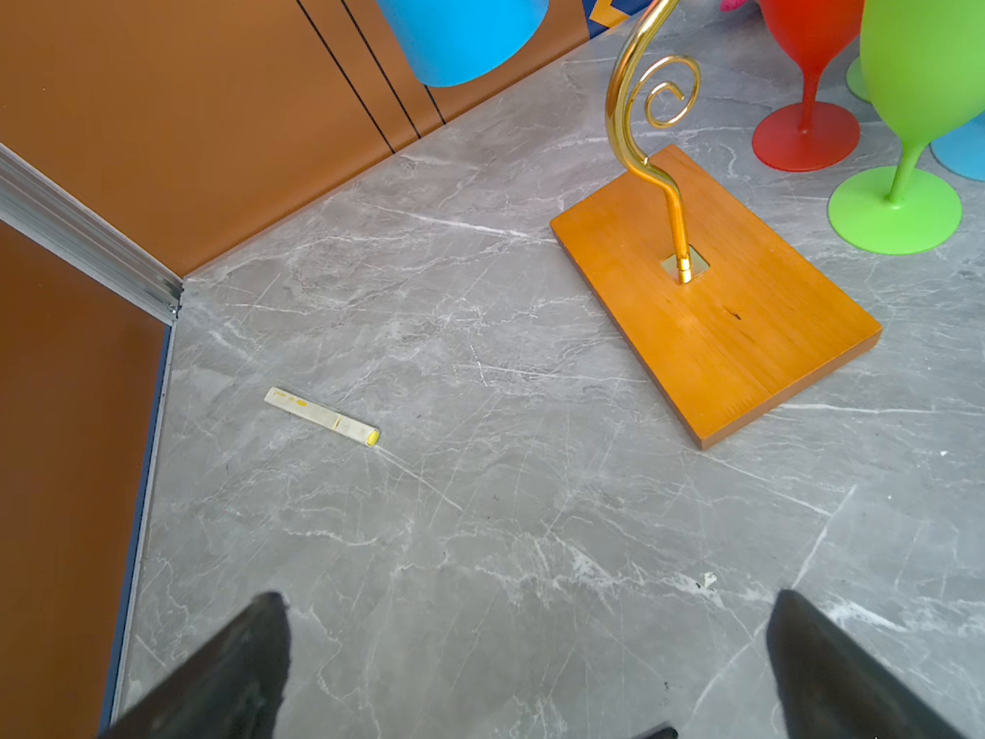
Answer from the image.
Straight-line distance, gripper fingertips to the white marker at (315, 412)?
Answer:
Roughly 36.2 cm.
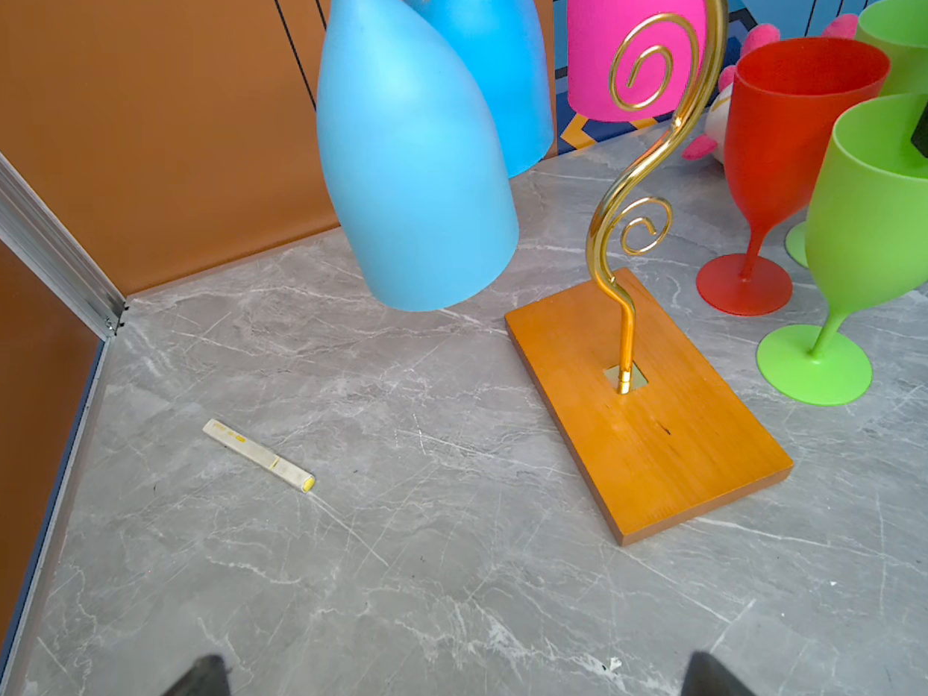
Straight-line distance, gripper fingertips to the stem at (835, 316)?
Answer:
Roughly 36.6 cm.
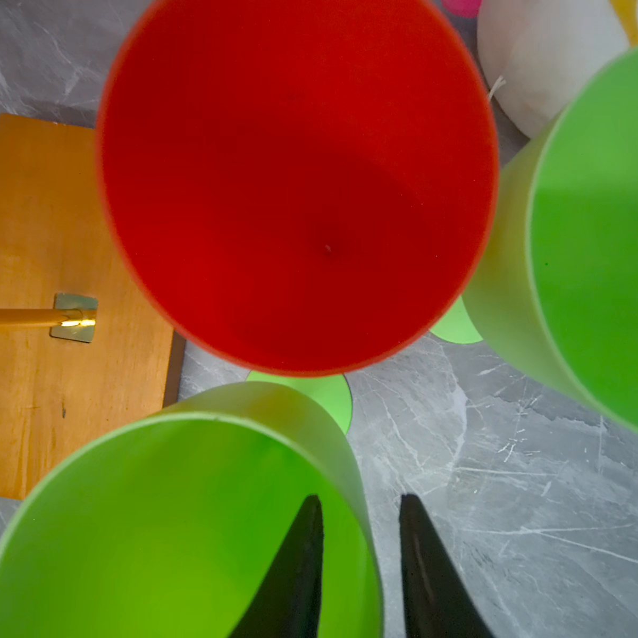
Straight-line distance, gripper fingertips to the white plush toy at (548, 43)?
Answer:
Roughly 21.0 cm.
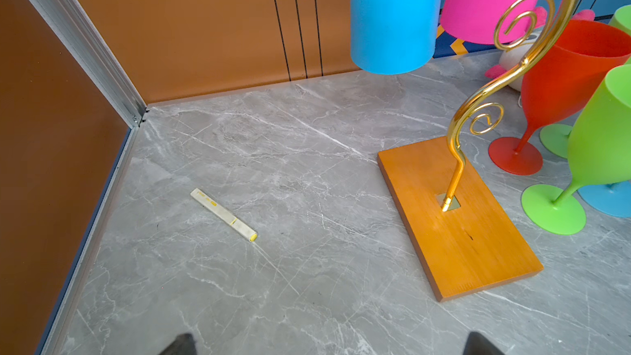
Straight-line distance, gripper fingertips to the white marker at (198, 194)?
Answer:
Roughly 38.2 cm.
